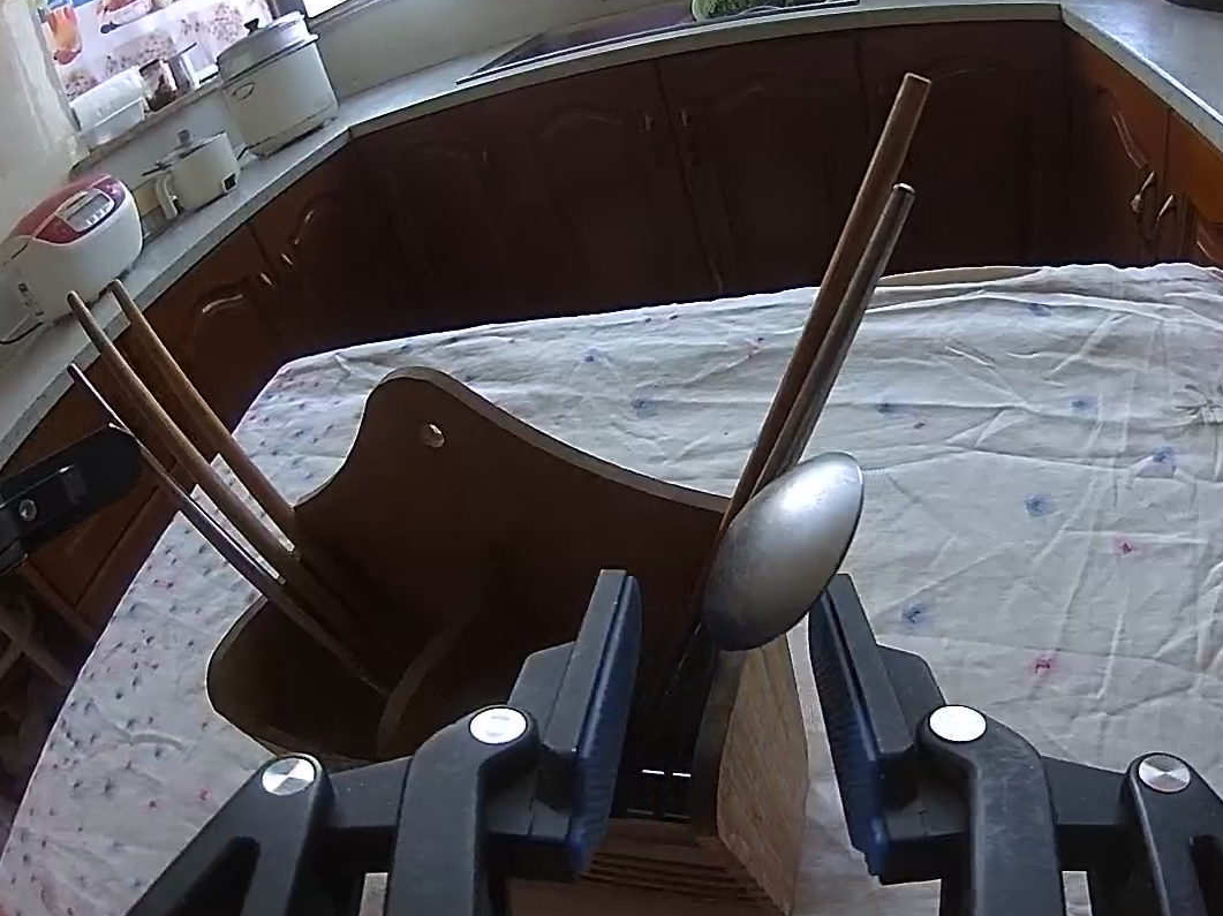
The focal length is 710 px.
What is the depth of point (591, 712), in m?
0.082
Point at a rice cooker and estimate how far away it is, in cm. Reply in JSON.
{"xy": [274, 82], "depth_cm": 130.7}
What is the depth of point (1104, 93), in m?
0.837
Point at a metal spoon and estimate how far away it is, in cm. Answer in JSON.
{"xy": [787, 540], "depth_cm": 10.3}
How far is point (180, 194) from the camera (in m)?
1.134
